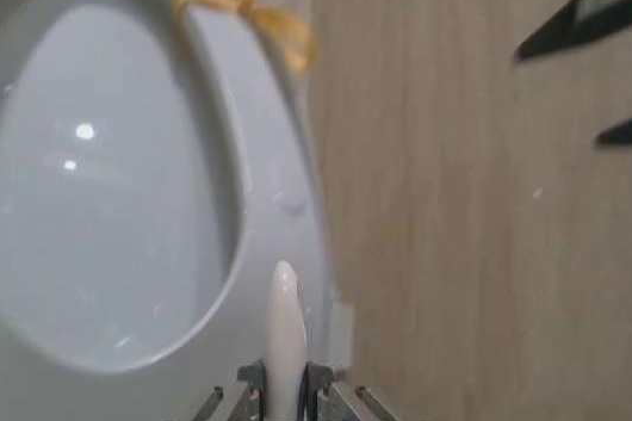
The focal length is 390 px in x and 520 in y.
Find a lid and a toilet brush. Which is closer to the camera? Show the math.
Lid: at (87, 203), depth ≈ 30.9 cm
Toilet brush: at (284, 319), depth ≈ 18.7 cm
Compare the depths: 18.7 < 30.9
Answer: toilet brush
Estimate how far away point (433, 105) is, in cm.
67.2
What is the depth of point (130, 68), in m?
0.364
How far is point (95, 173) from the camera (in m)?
0.319
